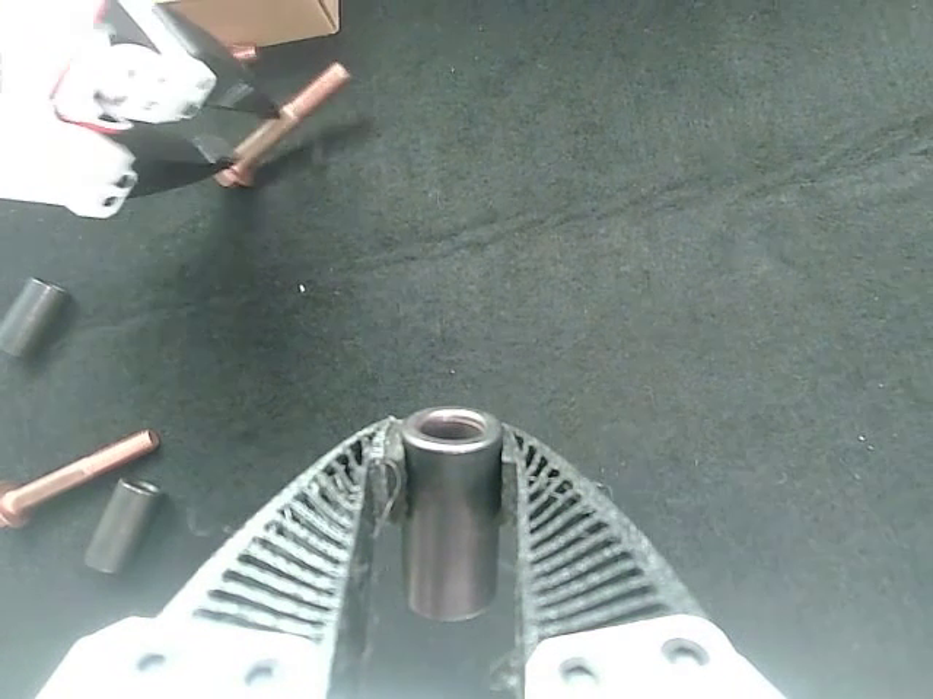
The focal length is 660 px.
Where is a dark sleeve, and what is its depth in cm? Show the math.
Pixel: (449, 510)
Edge pixels: (452, 408), (452, 621)
Size in pixels = 621 - 408 = 213 px
Physical size: about 4.2 cm
Depth = focal length * physical size / size in pixels = 660 * 4.2 / 213 = 13.0 cm
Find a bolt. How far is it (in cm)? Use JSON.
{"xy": [80, 472], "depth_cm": 26.7}
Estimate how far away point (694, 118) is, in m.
0.267
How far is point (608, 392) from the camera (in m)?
0.247
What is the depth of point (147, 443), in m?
0.270
